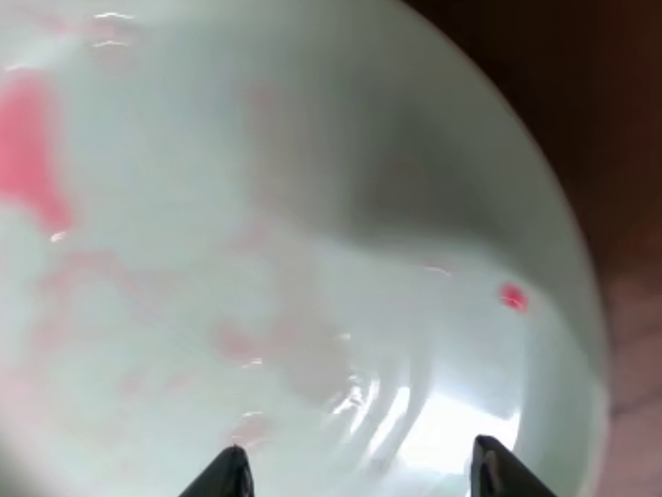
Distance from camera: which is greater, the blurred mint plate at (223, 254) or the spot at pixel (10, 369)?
the spot at pixel (10, 369)
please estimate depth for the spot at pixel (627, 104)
approximately 11.8 centimeters
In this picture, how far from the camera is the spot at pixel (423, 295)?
approximately 13.7 centimeters
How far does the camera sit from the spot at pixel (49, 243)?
approximately 16.4 centimeters
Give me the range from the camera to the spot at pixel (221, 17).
approximately 13.5 centimeters
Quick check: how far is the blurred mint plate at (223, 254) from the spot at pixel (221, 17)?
approximately 5.4 centimeters
